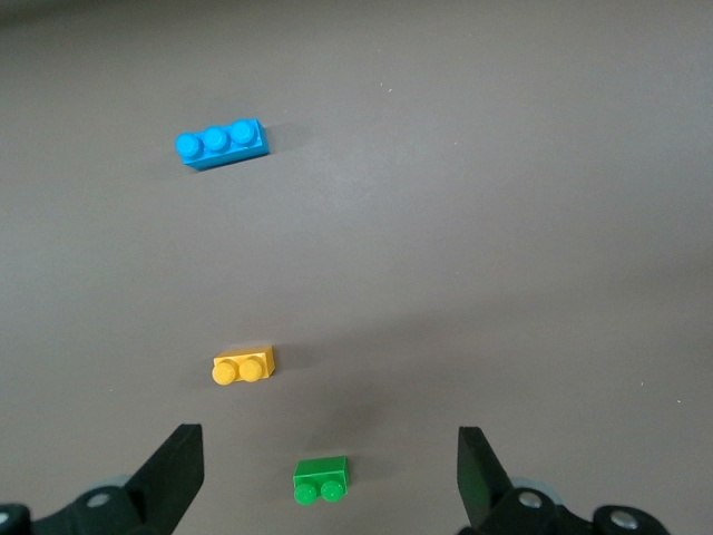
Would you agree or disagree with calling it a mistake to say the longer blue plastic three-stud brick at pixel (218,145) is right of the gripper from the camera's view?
agree
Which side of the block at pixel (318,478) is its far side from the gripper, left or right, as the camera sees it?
left
